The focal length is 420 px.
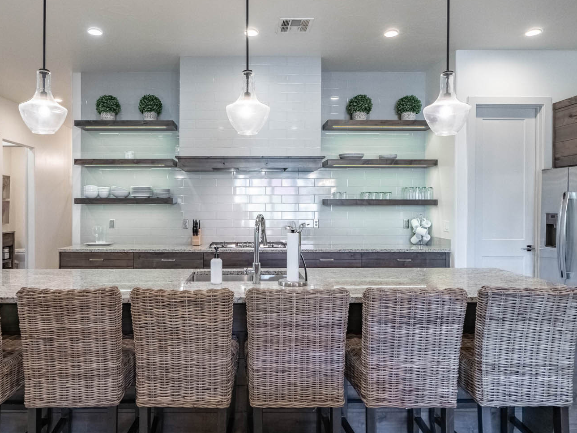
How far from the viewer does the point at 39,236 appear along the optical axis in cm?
616

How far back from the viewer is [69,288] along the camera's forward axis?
2.07 metres

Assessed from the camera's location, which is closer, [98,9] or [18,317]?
[18,317]

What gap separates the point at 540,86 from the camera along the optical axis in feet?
13.8

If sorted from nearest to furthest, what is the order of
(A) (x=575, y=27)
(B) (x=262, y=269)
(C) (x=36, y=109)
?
(C) (x=36, y=109) → (B) (x=262, y=269) → (A) (x=575, y=27)

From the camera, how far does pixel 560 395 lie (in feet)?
6.41

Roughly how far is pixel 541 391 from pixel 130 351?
185cm

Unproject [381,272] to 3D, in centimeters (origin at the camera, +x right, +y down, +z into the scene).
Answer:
(61, 37, 288)

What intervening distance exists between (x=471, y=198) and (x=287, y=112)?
198 centimetres

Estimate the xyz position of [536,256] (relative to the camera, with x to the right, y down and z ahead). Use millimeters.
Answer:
(2350, 373, 4254)

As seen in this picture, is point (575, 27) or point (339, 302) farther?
point (575, 27)

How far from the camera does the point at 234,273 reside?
2.83m

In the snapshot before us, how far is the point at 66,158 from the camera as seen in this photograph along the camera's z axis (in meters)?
7.62

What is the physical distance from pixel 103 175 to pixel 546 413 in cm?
438

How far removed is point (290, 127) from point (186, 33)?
135 centimetres

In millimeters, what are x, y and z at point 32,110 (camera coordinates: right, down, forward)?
(-1446, -600, 2199)

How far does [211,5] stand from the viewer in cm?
300

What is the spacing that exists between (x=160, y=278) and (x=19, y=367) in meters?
0.84

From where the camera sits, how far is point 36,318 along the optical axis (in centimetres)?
163

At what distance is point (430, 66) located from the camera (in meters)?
4.58

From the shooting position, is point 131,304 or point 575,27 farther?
point 575,27

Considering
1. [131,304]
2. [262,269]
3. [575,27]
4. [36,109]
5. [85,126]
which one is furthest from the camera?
[85,126]

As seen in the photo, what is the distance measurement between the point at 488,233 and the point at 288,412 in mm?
2939
